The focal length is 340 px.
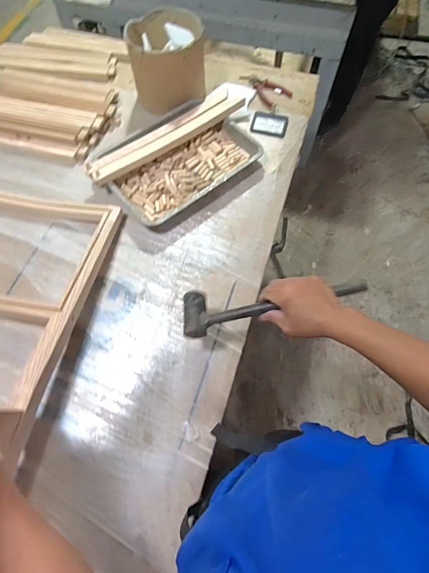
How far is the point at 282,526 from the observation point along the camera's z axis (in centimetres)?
29.3

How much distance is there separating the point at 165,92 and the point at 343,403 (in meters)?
1.31

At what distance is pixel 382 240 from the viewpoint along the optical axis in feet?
5.58

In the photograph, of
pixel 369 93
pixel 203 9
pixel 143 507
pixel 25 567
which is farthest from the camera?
pixel 369 93

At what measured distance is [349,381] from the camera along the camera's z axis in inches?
57.23

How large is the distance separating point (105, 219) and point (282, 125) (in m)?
0.58

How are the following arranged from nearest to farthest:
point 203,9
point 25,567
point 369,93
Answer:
1. point 25,567
2. point 203,9
3. point 369,93

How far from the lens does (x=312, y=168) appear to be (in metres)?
1.84

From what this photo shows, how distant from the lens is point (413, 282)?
164.6 cm

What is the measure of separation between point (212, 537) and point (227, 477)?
12.5 centimetres

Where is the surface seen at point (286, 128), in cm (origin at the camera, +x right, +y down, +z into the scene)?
(21.0, -46.2, 96.4)

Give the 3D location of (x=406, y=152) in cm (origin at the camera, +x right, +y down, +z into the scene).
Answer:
(111.2, -77.8, 194.5)

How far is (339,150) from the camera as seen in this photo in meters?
1.90

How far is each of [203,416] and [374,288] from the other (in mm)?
1231

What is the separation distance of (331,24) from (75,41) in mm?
926

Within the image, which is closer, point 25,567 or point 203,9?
point 25,567

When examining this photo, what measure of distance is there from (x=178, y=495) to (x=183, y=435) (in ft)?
0.31

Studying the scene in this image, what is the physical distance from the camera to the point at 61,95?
3.141 ft

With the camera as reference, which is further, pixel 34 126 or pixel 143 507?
pixel 34 126

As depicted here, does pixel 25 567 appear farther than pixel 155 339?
No

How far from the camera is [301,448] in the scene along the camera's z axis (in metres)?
0.44

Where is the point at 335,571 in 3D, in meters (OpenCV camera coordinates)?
(0.073, 0.171, 0.221)

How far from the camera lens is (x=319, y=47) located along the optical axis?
4.139 ft
